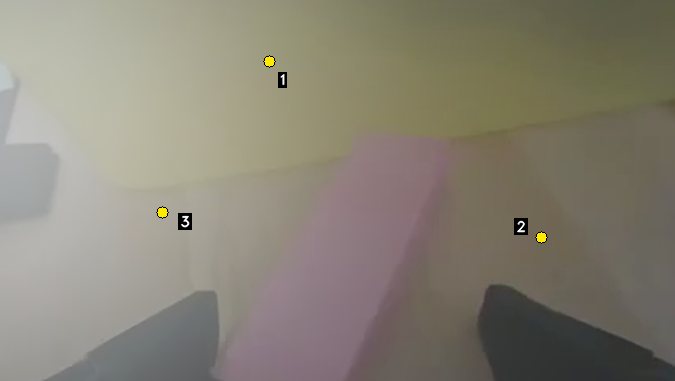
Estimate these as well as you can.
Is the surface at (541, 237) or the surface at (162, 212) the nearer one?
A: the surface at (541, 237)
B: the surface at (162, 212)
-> A
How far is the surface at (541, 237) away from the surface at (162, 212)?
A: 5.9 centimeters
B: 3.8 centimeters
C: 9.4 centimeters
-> C
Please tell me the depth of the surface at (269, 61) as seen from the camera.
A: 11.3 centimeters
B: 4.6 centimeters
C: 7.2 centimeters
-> A
